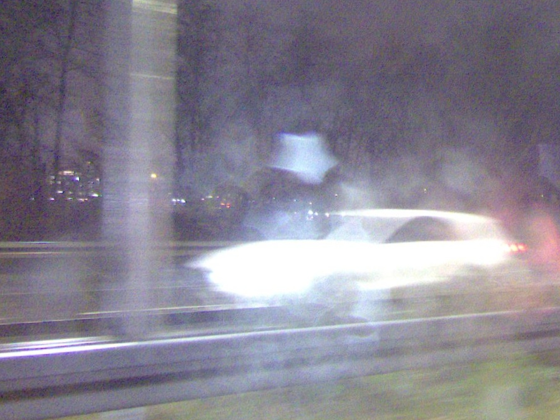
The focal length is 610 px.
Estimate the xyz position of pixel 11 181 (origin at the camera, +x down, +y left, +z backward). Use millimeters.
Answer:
(-658, 6347, -16713)

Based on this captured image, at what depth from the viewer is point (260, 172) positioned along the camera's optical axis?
61.6 feet

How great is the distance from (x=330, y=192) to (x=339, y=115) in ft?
62.7

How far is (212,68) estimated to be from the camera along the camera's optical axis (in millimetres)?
44456

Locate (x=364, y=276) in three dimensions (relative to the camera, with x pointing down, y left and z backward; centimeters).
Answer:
(82, -108, -780)

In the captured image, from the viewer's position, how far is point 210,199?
18927 millimetres

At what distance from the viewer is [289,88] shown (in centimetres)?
3620

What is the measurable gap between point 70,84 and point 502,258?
3323 centimetres

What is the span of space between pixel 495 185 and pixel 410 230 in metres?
14.1

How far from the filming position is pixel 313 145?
20885mm

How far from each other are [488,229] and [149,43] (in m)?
6.64

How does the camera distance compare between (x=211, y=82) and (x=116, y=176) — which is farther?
(x=211, y=82)

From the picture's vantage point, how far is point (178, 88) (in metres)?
39.9

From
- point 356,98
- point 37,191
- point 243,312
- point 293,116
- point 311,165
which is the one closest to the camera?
point 243,312

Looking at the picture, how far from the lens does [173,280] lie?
43.3 ft

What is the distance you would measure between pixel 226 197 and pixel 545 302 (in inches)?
570

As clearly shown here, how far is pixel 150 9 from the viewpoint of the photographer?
3.20 m

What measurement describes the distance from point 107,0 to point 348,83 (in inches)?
1299

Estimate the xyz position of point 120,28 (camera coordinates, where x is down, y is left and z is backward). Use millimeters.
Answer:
(-830, 732, -3150)

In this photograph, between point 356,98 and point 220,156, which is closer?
point 220,156

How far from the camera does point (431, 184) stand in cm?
1970

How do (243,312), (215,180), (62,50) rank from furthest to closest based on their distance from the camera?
(62,50)
(215,180)
(243,312)

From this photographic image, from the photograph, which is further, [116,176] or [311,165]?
[311,165]
